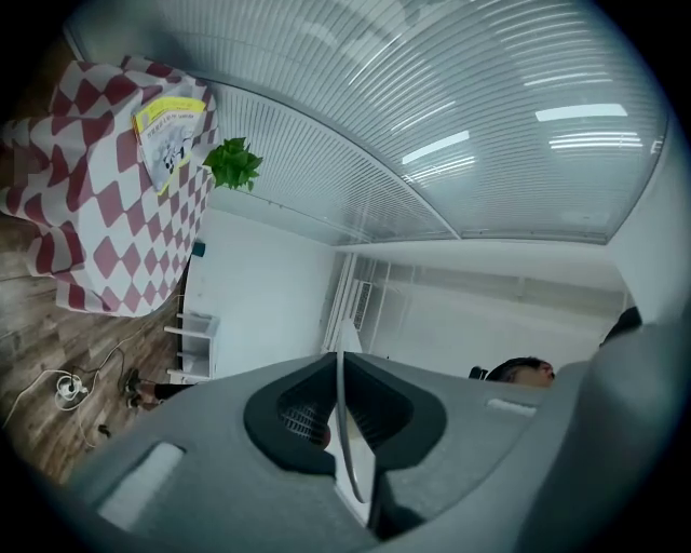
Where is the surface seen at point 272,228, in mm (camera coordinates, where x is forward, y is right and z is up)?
(2563, -1199, 804)

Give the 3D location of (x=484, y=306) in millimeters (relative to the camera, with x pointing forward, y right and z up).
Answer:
(1687, 1793, -386)

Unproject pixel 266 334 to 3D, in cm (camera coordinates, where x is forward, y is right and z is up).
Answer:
(279.5, -145.5, -109.5)

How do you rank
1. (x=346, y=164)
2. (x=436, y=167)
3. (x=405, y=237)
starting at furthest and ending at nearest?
(x=405, y=237), (x=346, y=164), (x=436, y=167)

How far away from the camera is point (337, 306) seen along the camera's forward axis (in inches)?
122.13

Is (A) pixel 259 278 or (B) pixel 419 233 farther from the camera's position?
(A) pixel 259 278

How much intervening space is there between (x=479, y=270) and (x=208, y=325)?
3946 mm

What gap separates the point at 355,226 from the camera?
164.4 cm

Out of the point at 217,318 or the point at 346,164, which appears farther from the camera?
the point at 217,318

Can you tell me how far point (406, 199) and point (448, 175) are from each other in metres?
0.327

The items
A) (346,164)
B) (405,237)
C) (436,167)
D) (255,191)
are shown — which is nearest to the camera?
(436,167)

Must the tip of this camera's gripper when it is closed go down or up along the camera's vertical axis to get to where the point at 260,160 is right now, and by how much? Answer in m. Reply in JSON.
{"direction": "up", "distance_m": 0.449}

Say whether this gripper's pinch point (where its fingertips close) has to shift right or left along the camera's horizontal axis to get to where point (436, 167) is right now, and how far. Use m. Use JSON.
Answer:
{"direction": "right", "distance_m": 0.390}

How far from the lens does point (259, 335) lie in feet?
8.960

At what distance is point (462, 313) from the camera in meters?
1.897

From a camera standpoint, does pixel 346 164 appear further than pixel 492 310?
No

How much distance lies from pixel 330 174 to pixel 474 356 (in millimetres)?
2505

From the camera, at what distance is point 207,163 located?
39.8 cm

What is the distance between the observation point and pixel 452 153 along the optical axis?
0.462 m

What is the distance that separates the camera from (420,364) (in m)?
2.200

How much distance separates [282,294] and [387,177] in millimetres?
2642

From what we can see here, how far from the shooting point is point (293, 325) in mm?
3057

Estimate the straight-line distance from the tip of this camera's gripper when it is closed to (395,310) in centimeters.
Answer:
292.0

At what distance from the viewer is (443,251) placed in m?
1.537

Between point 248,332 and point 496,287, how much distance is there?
3.880 metres

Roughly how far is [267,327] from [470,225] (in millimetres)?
3231

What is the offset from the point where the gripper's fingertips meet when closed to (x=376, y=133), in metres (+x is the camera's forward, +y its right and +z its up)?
(0.378, 0.113, 0.587)
